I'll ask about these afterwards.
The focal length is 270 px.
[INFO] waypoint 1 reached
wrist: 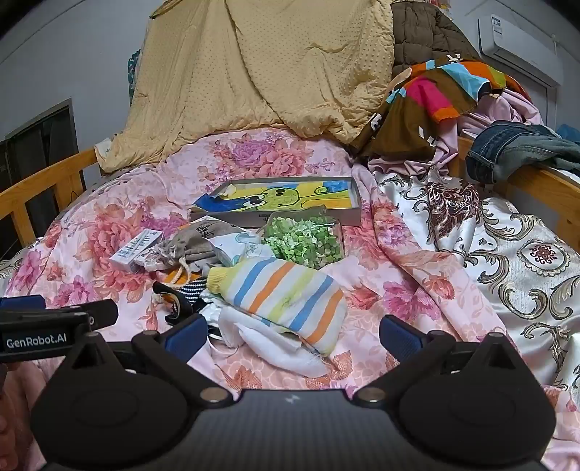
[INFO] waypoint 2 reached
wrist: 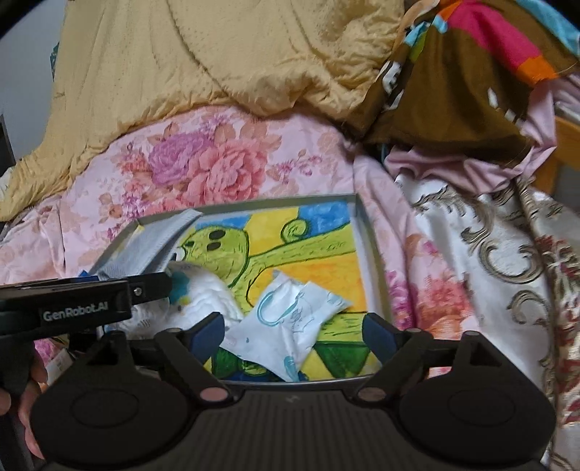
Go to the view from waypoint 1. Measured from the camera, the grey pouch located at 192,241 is 0.371 metres away.
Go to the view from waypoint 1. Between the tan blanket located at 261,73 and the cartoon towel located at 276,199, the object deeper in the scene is the tan blanket.
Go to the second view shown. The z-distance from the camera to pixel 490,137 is 0.218 metres.
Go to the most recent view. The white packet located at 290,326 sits 0.185 metres from the camera.
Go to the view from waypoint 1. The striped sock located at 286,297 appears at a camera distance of 0.265 metres.
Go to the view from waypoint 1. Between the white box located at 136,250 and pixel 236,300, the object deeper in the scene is the white box located at 136,250.
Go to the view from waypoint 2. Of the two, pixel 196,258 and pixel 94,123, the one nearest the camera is pixel 196,258.
